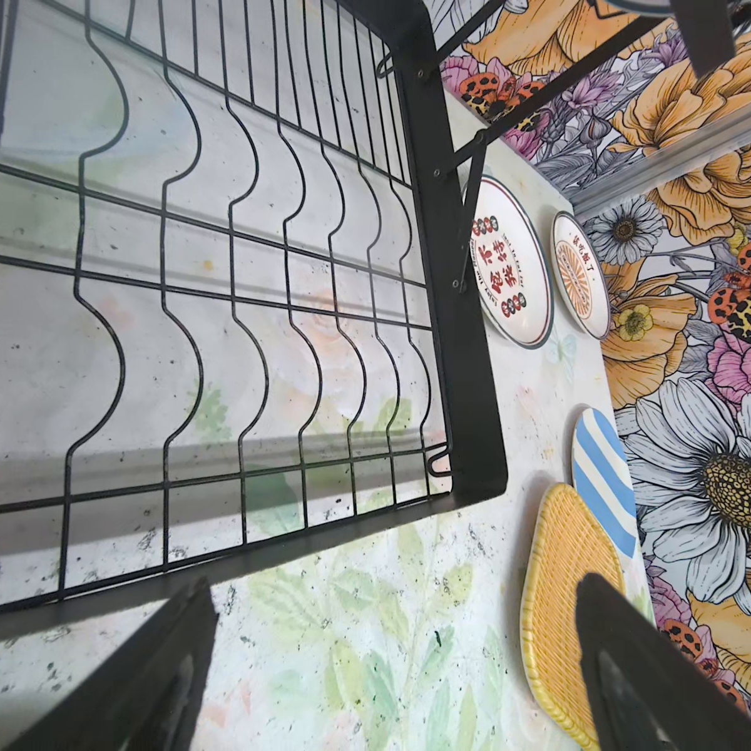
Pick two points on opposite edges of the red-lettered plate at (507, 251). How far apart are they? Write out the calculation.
Physical size: about 19.6 cm
Opposite edges: (490, 177), (528, 347)
Size in the image = sqrt((528 - 490)^2 + (347 - 177)^2) = 174 px
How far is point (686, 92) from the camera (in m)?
0.619
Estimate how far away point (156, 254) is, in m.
0.223
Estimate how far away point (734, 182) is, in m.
0.677
